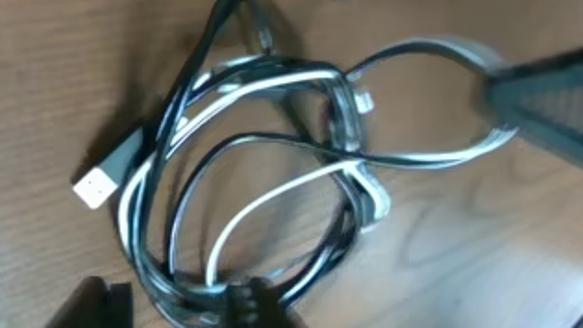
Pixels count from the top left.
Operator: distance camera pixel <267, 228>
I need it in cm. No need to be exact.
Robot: 33cm
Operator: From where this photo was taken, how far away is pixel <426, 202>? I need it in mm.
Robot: 464mm
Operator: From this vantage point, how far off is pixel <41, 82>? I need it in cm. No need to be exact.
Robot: 21cm
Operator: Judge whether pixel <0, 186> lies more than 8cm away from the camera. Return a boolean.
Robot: true
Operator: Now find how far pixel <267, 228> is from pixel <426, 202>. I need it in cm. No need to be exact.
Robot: 17cm
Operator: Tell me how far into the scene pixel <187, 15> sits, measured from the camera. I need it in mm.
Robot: 257mm
